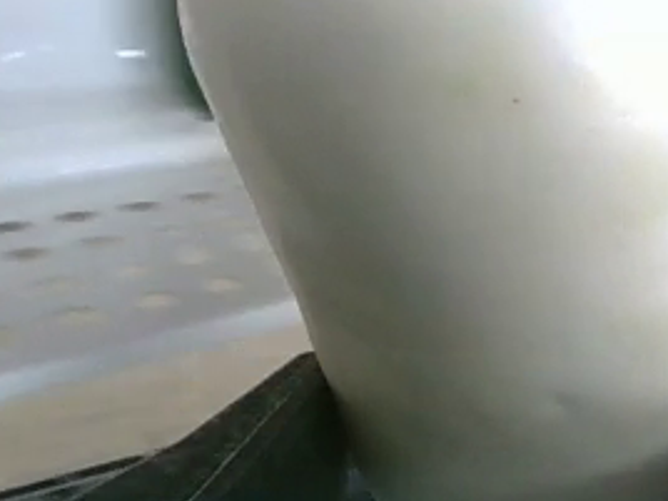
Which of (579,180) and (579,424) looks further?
(579,424)

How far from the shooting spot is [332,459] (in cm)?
13.6

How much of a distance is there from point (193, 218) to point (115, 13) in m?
0.05

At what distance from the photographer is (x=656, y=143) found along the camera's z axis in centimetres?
8.8

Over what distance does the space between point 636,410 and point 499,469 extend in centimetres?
1.6

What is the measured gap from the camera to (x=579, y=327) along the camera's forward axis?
0.10 meters

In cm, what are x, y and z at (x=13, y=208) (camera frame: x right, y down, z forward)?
(-7.0, -1.0, 26.9)

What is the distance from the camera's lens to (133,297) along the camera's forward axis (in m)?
0.23

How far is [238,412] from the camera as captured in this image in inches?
4.81

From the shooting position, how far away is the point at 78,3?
0.27 metres

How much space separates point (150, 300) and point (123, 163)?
64 millimetres

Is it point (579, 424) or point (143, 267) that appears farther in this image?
point (143, 267)

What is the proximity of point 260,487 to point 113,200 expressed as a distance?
176 mm

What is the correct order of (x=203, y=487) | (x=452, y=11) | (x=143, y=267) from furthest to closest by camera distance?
(x=143, y=267)
(x=203, y=487)
(x=452, y=11)

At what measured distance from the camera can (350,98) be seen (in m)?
0.09

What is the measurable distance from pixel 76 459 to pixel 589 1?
269 mm

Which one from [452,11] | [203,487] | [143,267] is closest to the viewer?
[452,11]

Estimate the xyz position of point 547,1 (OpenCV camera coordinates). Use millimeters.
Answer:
(16, -19, 80)

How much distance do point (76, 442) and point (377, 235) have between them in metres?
0.24

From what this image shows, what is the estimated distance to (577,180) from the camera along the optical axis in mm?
89

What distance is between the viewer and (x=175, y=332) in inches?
8.78

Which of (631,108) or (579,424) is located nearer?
(631,108)

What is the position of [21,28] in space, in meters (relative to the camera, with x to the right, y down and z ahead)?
(-0.070, -0.052, 0.271)
